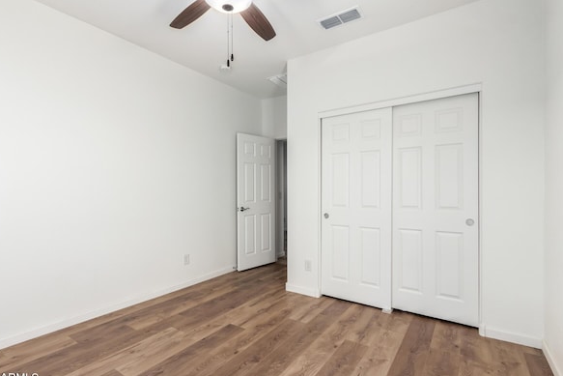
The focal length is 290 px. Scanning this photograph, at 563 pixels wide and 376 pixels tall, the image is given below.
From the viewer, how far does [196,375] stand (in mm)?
1896

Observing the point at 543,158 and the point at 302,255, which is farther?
the point at 302,255

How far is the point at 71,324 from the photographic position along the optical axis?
260 cm

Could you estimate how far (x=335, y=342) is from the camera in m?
2.31

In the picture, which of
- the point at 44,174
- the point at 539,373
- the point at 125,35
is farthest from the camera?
the point at 125,35

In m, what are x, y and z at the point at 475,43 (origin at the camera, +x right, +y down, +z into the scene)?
(1.65, -1.23, 2.47)

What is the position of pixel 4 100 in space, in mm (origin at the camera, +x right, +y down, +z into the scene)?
(-2178, -690, 2259)

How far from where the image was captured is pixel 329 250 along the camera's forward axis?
329 centimetres

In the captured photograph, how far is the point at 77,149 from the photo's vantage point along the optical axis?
2.69 meters

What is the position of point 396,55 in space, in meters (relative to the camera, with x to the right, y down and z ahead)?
(1.12, -1.29, 2.83)

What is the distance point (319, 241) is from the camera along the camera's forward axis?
3322mm

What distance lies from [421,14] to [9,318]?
4.32 metres

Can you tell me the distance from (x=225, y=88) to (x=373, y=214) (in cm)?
280

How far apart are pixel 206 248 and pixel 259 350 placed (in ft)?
6.55

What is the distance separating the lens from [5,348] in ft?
7.23

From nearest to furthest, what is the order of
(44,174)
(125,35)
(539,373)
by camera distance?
(539,373), (44,174), (125,35)

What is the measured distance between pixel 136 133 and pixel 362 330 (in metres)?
3.02

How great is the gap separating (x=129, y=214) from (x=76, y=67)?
149cm

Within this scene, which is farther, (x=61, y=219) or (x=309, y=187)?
(x=309, y=187)

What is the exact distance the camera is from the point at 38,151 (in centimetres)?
243

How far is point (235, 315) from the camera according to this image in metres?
2.82

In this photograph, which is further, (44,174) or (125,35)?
(125,35)

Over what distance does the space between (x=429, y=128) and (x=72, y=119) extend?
3.31 metres
